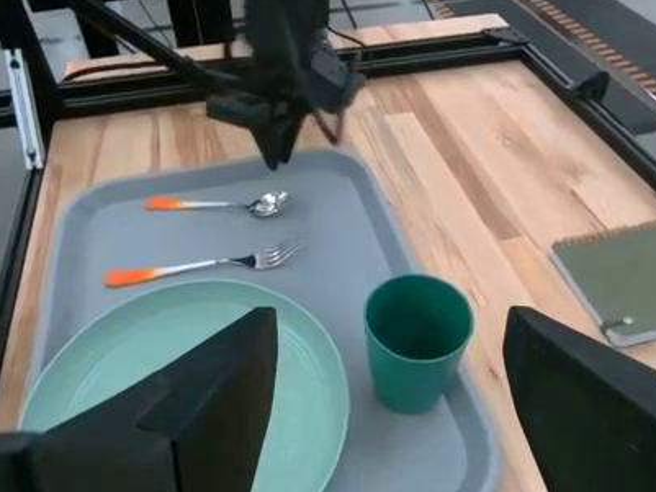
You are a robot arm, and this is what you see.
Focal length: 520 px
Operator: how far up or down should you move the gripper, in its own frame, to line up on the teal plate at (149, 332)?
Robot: It's 19.5 centimetres down in the gripper's frame.
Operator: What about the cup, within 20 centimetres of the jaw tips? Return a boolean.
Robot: False
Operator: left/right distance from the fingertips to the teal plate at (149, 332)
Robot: Roughly 19.0 centimetres left.
